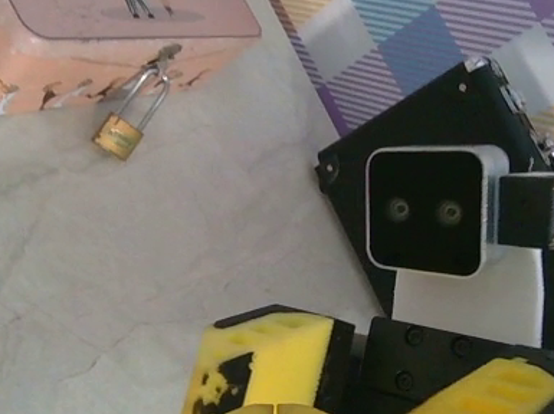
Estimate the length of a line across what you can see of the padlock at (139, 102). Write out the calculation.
Real size: about 7.6 cm
Edges: (109, 151), (162, 66)
Size in pixels = sqrt((162 - 109)^2 + (151 - 66)^2) = 100 px
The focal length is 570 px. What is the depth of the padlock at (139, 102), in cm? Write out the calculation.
Depth = focal length * real size / size in pixels = 570 * 7.6 / 100 = 43.3 cm
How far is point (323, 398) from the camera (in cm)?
17.6
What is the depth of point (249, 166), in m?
0.55
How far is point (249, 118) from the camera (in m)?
0.59
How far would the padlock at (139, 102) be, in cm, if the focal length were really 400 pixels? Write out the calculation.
Depth = focal length * real size / size in pixels = 400 * 7.6 / 100 = 30.4 cm
